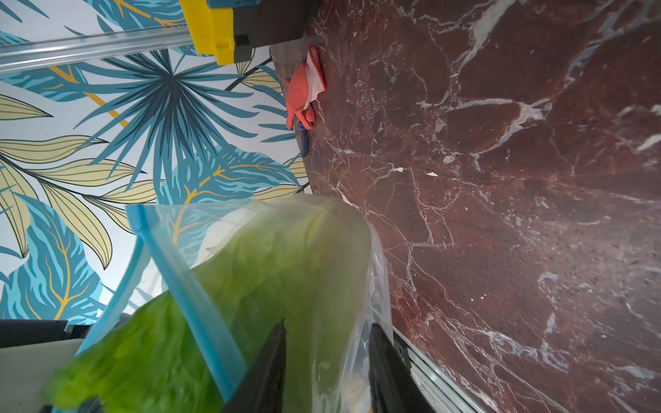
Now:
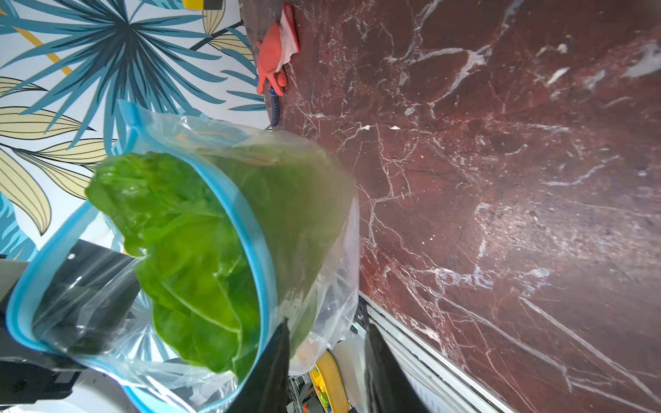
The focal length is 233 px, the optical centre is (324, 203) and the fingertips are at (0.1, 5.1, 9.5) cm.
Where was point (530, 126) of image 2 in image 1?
[614, 196]
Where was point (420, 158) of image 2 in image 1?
[463, 209]
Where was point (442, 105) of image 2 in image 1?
[489, 157]
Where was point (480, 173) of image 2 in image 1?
[543, 239]
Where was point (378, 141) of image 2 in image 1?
[413, 185]
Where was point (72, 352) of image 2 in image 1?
out of view
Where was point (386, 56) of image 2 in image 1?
[418, 101]
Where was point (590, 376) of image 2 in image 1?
out of view
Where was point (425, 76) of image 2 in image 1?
[465, 126]
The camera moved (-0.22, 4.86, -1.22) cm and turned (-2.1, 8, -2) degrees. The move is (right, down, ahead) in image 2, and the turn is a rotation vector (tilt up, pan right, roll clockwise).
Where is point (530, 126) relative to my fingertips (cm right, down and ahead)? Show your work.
Match in image 1: (614, 196)
Lens distortion: small
With the camera's turn undone = (614, 196) rotated by (2.1, -8, 2) degrees = (543, 197)
Disparity in y = 197 - 126 = 71 px
Pixels from centre = 197 - 203 = -6 px
Depth = (focal length · move down - pixels from centre · move ahead) / disparity = (233 · 4.86 - (-6) · (-1.22)) / 71 = (1132.38 - 7.32) / 71 = 1125.06 / 71 = 15.8 cm
Right of the camera ≈ 14.1 cm
Down from the camera ≈ -4.9 cm
From the fingertips = (right, down, depth) - fingertips = (14.1, -4.9, 15.8) - (0.1, 5.1, 9.5) = (14.0, -10.0, 6.3) cm
Between the fingers? no
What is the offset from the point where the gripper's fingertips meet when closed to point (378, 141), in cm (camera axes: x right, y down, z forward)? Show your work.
Match in image 1: (413, 185)
Lens distortion: small, but non-square pixels can throw off triangulation
Depth ≈ 30.8 cm
Right of the camera ≈ 7.1 cm
Down from the camera ≈ -7.6 cm
From the fingertips = (right, down, depth) - fingertips = (7.1, -7.6, 30.8) - (0.1, 5.1, 9.5) = (7.0, -12.7, 21.3) cm
Between the fingers? no
